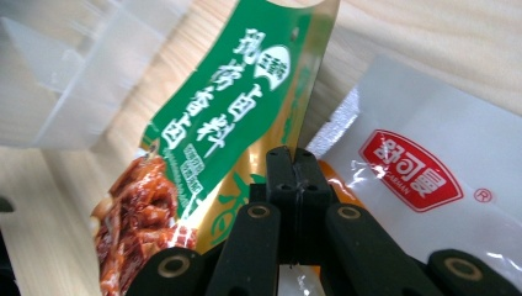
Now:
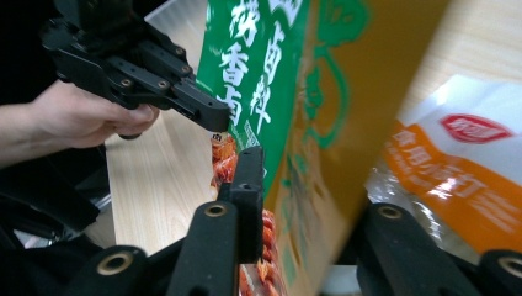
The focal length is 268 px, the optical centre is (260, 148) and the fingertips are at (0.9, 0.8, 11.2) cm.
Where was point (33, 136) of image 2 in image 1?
out of view
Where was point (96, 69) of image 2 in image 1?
out of view
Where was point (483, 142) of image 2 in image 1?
[420, 209]
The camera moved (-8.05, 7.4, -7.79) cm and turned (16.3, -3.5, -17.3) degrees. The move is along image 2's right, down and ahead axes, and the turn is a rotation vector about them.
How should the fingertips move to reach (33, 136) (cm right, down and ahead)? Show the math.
Same point in image 1: out of view, so can't triangulate
Depth by eye ≈ 25.4 cm
Right of the camera ≈ -21.7 cm
Down from the camera ≈ -1.2 cm
From the fingertips = (right, down, depth) − fingertips = (-21.7, -1.2, 25.4) − (0.9, 0.8, 11.2) = (-22.6, -2.0, 14.2) cm
Between the fingers? no
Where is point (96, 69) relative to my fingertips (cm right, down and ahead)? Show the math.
Same point in image 1: out of view, so can't triangulate
Depth by eye ≈ 17.5 cm
Right of the camera = (x − centre x) × depth / focal length = (96 − 260) × 17.5 / 268 = -10.7 cm
Down from the camera = (y − centre y) × depth / focal length = (69 − 148) × 17.5 / 268 = -5.2 cm
From the fingertips = (right, down, depth) − fingertips = (-10.7, -5.2, 17.5) − (0.9, 0.8, 11.2) = (-11.6, -6.0, 6.3) cm
Between the fingers? no
